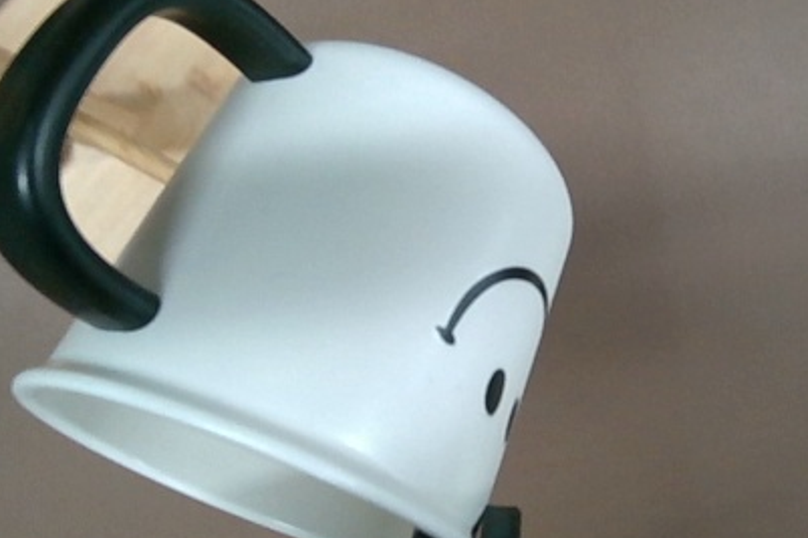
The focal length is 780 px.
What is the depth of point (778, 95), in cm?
51.6
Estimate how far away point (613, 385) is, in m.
0.507
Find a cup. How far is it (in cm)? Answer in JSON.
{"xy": [301, 349], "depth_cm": 11.8}
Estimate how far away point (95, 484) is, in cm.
44.7
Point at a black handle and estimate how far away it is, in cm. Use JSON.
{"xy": [33, 103], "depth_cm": 9.7}
